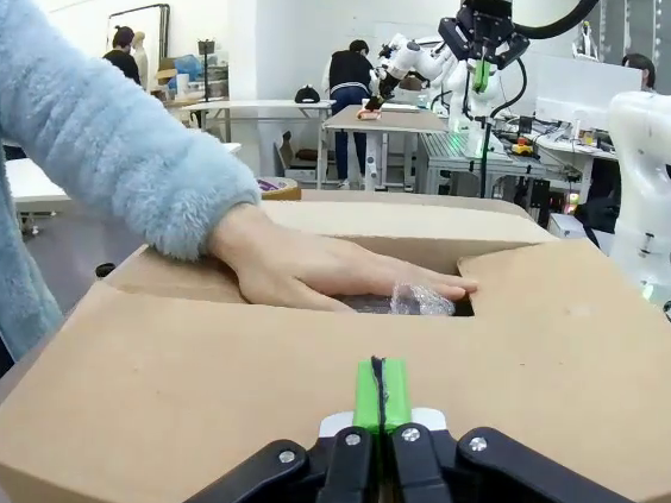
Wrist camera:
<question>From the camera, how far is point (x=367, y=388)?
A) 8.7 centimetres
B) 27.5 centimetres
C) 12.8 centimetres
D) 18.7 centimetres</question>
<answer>C</answer>
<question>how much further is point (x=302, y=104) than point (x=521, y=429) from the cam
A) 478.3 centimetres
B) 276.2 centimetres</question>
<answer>B</answer>
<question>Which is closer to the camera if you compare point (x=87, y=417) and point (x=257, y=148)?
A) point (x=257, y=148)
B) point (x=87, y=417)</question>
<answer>B</answer>
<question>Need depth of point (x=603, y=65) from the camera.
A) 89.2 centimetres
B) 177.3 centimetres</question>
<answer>B</answer>
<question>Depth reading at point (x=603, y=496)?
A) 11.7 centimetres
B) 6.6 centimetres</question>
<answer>B</answer>
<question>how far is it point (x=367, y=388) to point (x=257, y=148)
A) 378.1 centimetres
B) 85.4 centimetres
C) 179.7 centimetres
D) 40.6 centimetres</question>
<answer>A</answer>
